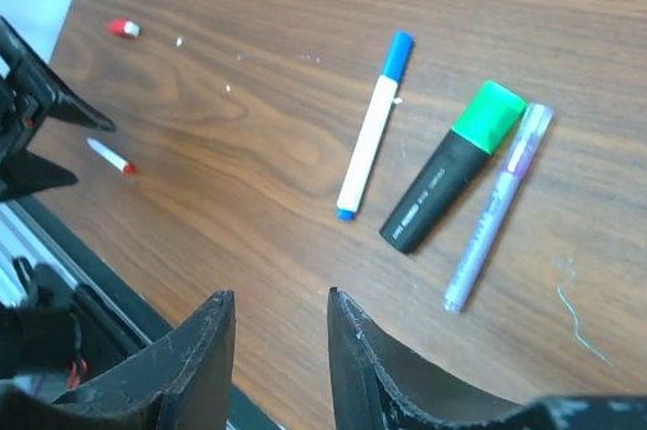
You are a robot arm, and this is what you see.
In pixel coordinates with the origin at the top-left and y increasing downward, which has the smaller y value: the blue cap at (402, 44) or the green-capped black marker at (493, 111)?
[1] the green-capped black marker
[2] the blue cap
2
Scanning this photo from top to bottom, which do you reach first, the green-capped black marker at (493, 111) or the blue cap at (402, 44)?
[1] the green-capped black marker
[2] the blue cap
2
